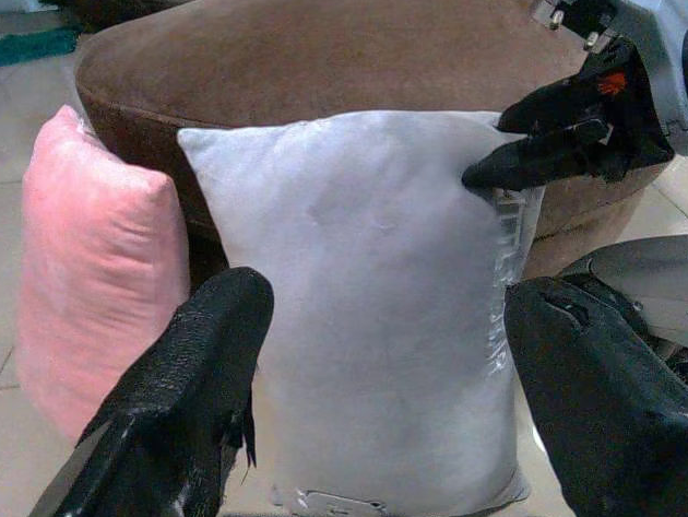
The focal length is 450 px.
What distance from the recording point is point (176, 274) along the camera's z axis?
1.418ft

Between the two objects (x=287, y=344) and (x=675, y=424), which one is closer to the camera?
(x=675, y=424)

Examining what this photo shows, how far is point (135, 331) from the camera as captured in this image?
448 millimetres

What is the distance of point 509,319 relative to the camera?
0.100 metres

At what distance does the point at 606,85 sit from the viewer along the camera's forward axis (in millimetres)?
228

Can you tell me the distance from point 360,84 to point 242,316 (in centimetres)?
32.0

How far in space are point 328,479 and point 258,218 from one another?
26.0 centimetres

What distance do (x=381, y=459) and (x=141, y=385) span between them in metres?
0.364

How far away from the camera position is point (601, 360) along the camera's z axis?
6.7 cm

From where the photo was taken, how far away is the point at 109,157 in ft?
1.374

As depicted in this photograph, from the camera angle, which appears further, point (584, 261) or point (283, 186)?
point (584, 261)

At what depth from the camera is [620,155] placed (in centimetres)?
23.3

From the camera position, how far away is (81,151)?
17.04 inches

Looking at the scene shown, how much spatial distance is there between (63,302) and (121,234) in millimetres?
120

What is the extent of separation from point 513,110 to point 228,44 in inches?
10.21

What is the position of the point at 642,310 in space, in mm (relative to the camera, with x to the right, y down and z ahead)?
(212, 37, 311)

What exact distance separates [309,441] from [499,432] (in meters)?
0.169

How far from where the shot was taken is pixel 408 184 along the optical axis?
0.938 feet

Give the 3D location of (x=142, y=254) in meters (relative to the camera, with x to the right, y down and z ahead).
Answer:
(-0.183, -0.004, 0.404)

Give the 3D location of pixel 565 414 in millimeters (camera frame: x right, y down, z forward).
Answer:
(38, 27, 76)

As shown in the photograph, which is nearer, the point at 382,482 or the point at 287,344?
the point at 287,344

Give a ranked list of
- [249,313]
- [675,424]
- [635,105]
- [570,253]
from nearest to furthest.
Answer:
[675,424] < [249,313] < [635,105] < [570,253]

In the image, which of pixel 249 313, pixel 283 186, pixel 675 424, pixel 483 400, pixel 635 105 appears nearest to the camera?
pixel 675 424
